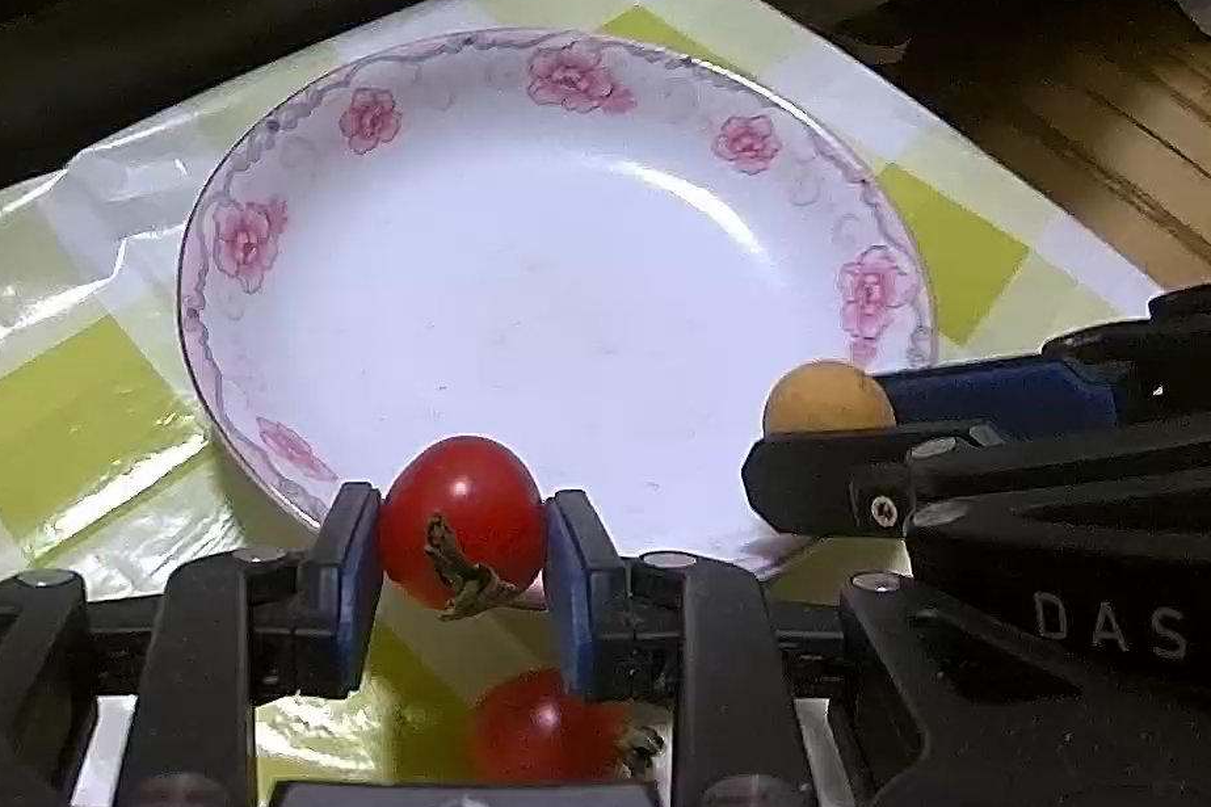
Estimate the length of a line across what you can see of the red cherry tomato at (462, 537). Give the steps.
Actual size ~ 2.7 cm
Edges: (439, 441), (480, 612)
Size in the image = sqrt((480 - 439)**2 + (612 - 441)**2) = 176 px
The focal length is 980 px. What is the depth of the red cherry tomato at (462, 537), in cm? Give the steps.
Distance from the camera = focal length * actual size / size in the image = 980 * 2.7 / 176 = 15.0 cm
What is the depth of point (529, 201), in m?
0.271
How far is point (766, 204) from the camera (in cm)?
26.1
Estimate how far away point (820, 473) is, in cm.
14.4
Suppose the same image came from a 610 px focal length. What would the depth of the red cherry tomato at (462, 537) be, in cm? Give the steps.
Distance from the camera = focal length * actual size / size in the image = 610 * 2.7 / 176 = 9.4 cm
